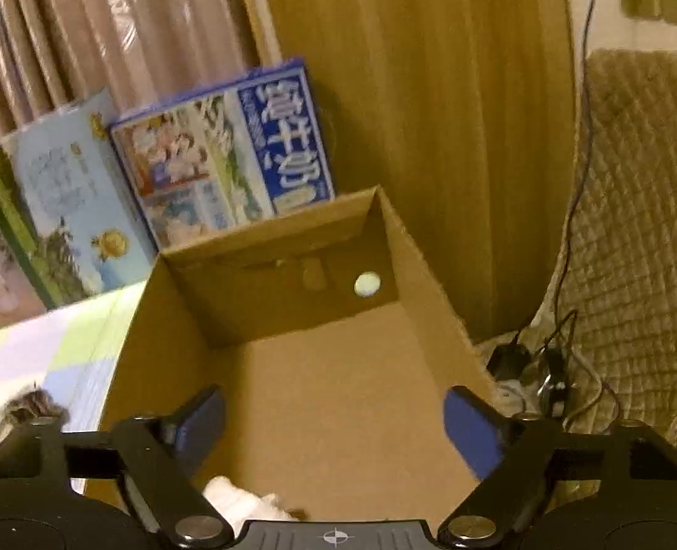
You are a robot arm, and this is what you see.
How distant is pixel (x=653, y=31) from pixel (x=492, y=275)? (in inches) Roughly is fine. Leave out the unit. 22
How distant is pixel (x=364, y=260) from pixel (x=586, y=250)? (in inches) Roughly is fine. Leave out the unit. 19
How distant is pixel (x=192, y=513) from pixel (x=634, y=252)? (in inches) Roughly is fine. Leave out the unit. 28
Give the depth of pixel (x=653, y=31) relative to the camera. (in inches) Roughly is fine. Leave out the unit. 19
Is pixel (x=586, y=250) nearer the camera than pixel (x=492, y=275) is? yes
Give me the range from the camera to pixel (x=364, y=260). (in inches) Roughly is fine. Leave out the unit. 17
